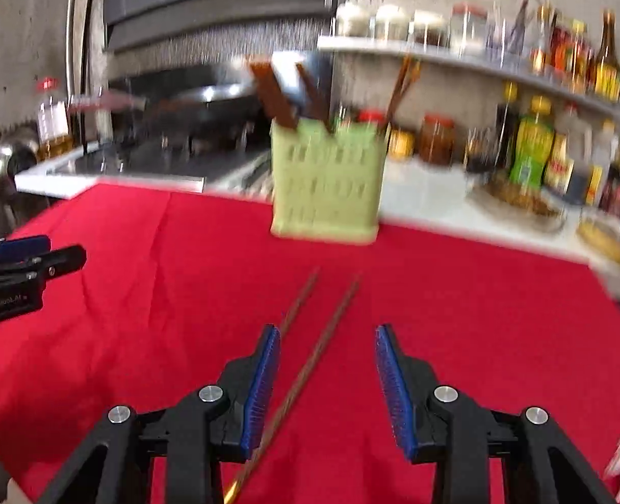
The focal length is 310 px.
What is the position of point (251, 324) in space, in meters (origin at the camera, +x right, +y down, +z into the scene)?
(-0.054, 0.066, 0.280)

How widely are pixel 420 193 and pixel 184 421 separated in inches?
23.26

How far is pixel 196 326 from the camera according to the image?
27.3 centimetres

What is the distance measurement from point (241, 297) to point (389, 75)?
71.6cm

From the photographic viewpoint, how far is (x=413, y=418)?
0.067 metres

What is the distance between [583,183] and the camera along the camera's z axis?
562 mm

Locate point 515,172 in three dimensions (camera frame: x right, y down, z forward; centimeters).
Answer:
(53.9, -21.5, 68.4)

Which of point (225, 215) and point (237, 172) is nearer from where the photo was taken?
point (225, 215)

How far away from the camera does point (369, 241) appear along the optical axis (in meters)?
0.408

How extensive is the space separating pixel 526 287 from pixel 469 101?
0.589 m

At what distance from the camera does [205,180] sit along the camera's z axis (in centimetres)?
57.7

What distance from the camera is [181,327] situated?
27.1 cm

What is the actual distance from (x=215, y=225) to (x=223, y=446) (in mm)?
402

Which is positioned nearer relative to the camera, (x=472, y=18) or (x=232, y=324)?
(x=232, y=324)

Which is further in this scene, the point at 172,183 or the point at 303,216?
the point at 172,183

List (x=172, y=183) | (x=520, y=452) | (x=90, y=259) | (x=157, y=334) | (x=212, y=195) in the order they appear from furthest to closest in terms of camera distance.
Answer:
1. (x=172, y=183)
2. (x=212, y=195)
3. (x=90, y=259)
4. (x=157, y=334)
5. (x=520, y=452)

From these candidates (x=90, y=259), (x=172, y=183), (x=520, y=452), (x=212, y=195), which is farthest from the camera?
(x=172, y=183)

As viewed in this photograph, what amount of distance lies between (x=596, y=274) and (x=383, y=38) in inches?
26.07

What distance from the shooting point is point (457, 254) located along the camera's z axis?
385mm

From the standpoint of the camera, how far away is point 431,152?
721 millimetres

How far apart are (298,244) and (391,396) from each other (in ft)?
1.045

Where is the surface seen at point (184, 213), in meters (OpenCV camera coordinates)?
(-0.198, -0.061, 0.467)

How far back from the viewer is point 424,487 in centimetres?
15.1
